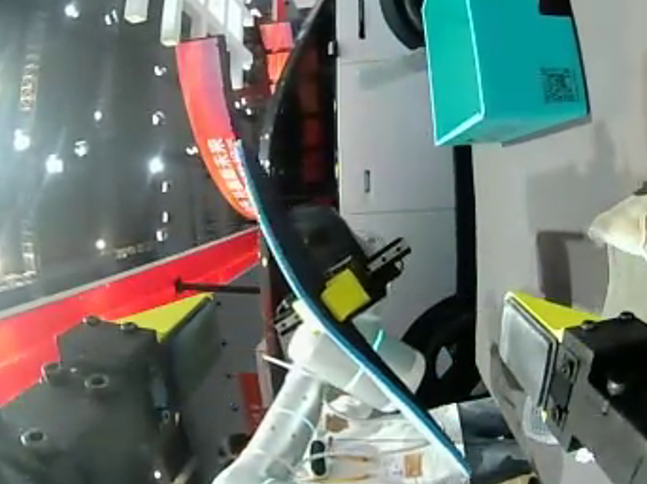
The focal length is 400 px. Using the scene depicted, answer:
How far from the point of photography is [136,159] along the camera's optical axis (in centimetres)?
635.5

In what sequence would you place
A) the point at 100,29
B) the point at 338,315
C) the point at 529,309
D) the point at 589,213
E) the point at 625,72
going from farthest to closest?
the point at 100,29, the point at 589,213, the point at 625,72, the point at 338,315, the point at 529,309

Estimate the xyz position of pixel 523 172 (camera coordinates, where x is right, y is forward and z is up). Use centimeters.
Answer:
(35.4, 64.0, 11.3)

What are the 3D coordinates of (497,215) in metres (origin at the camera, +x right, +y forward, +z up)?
(0.383, 0.830, 0.049)

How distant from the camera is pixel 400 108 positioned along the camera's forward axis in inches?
102.23

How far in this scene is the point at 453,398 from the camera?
2.818 metres

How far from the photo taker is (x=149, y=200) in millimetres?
6795

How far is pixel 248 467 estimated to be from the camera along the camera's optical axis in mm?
605

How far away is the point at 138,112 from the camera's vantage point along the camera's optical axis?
6.206 m

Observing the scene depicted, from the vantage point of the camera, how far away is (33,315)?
445.3cm

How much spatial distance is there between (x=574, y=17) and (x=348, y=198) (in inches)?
92.97

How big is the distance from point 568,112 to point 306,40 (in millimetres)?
2627

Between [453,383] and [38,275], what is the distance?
5.486 metres

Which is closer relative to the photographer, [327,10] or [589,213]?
[589,213]

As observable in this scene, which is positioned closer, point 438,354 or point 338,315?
point 338,315

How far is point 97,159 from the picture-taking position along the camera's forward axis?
18.326 feet

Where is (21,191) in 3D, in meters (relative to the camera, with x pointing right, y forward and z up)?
(-4.287, 4.471, 0.443)

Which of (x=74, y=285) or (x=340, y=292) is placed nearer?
(x=340, y=292)

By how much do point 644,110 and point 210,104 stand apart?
720.9 centimetres

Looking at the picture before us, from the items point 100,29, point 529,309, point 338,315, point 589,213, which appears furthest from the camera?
point 100,29

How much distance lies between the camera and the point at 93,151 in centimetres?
549.1

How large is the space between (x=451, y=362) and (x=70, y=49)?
20.870 ft

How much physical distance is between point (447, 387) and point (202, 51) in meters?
6.619
